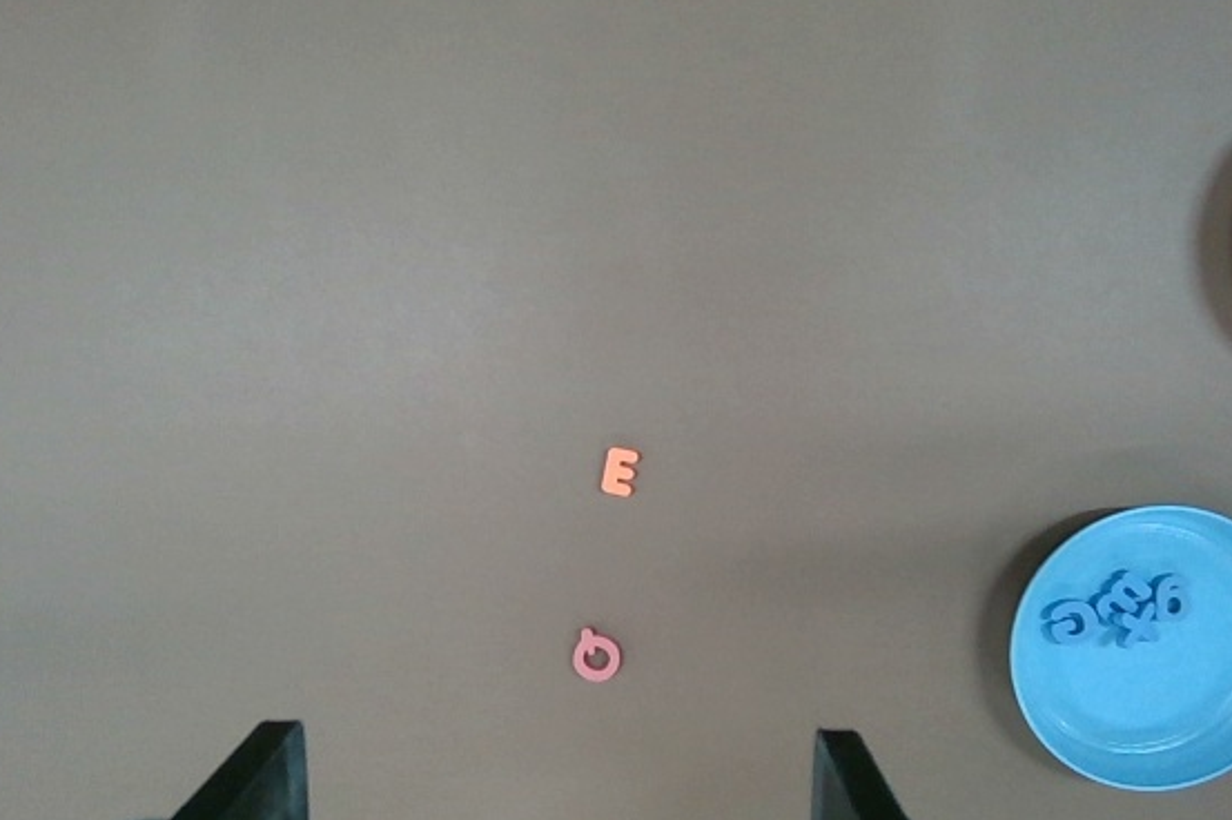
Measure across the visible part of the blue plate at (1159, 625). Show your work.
Actual size ≈ 19.7 cm
Edge pixels: (1159, 506), (1159, 789)
Size in pixels = 789 − 506 = 283 px
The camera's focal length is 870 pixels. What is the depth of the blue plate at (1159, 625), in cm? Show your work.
Distance from the camera = focal length × actual size / size in pixels = 870 × 19.7 / 283 = 60.6 cm
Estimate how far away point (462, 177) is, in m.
0.586
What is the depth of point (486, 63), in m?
0.578
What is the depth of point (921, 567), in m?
0.601
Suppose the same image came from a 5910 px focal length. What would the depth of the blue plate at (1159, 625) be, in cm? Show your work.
Distance from the camera = focal length × actual size / size in pixels = 5910 × 19.7 / 283 = 411.4 cm
